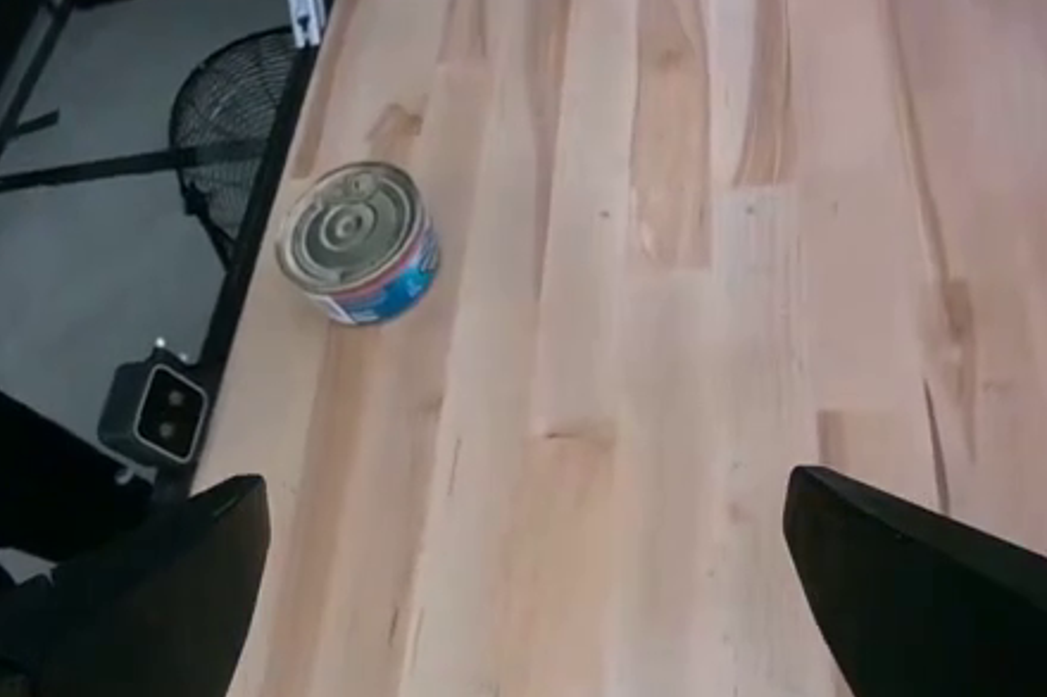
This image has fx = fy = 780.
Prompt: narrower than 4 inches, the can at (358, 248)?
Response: yes

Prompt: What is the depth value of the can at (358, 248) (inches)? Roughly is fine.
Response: 16 inches

